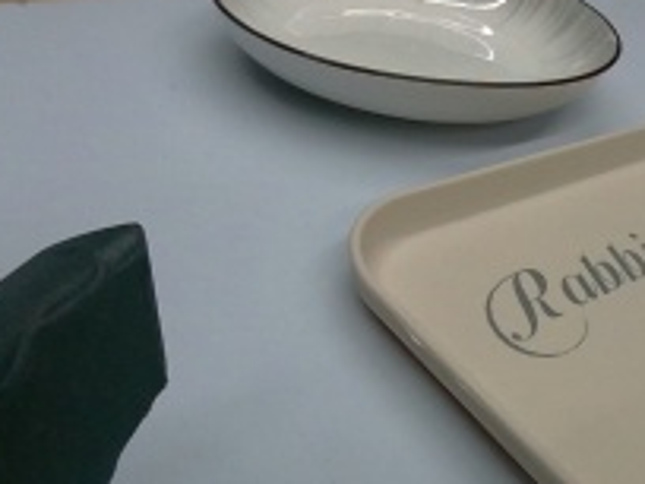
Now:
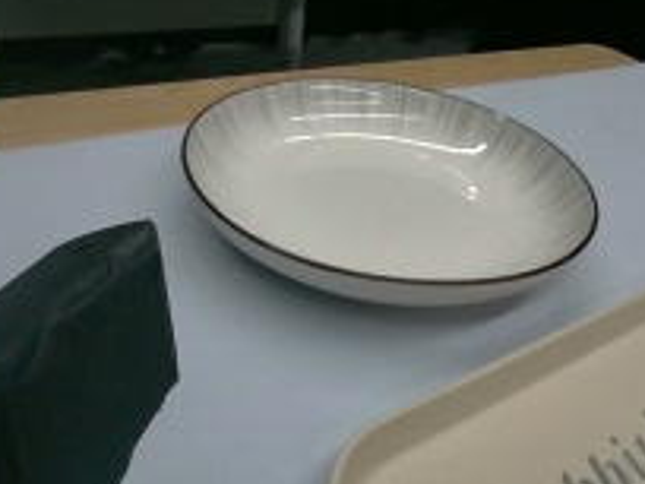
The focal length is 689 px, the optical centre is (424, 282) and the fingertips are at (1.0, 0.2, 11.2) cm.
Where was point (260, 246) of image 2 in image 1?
[285, 53]
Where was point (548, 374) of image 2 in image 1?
[569, 182]
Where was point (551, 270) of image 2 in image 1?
[573, 81]
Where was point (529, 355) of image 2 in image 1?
[550, 157]
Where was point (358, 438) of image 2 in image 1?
[381, 203]
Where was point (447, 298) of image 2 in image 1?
[469, 111]
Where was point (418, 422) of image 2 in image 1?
[441, 205]
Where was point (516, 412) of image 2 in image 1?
[537, 209]
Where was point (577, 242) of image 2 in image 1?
[599, 65]
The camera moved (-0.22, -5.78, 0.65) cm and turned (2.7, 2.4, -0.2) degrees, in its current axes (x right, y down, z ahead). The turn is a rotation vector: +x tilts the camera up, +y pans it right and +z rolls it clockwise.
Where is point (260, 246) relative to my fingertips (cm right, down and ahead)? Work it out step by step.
Same point in image 1: (285, 53)
Lens distortion: small
Without the rotation = (285, 53) rotated by (-2.7, -2.4, 0.2) degrees = (258, 86)
Parallax in y = 86 - 246 = -160 px
Pixels from centre = 86 - 282 = -196 px
Depth = (focal length × move down - pixels from centre × move ahead) / parallax = (689 × (-5.78) - (-196) × 0.65) / (-160) = (-3982.42 - (-127.4)) / (-160) = -3855.02 / (-160) = 24.1 cm
Right of the camera = (x - centre x) × depth / focal length = (260 - 424) × 24.1 / 689 = -5.7 cm
Down from the camera = (y - centre y) × depth / focal length = (246 - 282) × 24.1 / 689 = -1.3 cm
From the fingertips = (right, down, depth) - fingertips = (-5.7, -1.3, 24.1) - (1.0, 0.2, 11.2) = (-6.7, -1.5, 12.9) cm
Between the fingers? no
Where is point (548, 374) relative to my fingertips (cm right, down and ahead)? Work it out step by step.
Same point in image 1: (569, 182)
Lens distortion: small
Without the rotation = (569, 182) rotated by (-2.7, -2.4, 0.2) degrees = (539, 216)
Parallax in y = 216 - 374 = -158 px
Pixels from centre = 216 - 282 = -66 px
Depth = (focal length × move down - pixels from centre × move ahead) / parallax = (689 × (-5.78) - (-66) × 0.65) / (-158) = (-3982.42 - (-42.9)) / (-158) = -3939.52 / (-158) = 24.9 cm
Right of the camera = (x - centre x) × depth / focal length = (548 - 424) × 24.9 / 689 = 4.5 cm
Down from the camera = (y - centre y) × depth / focal length = (374 - 282) × 24.9 / 689 = 3.3 cm
From the fingertips = (right, down, depth) - fingertips = (4.5, 3.3, 24.9) - (1.0, 0.2, 11.2) = (3.5, 3.1, 13.7) cm
Between the fingers? no
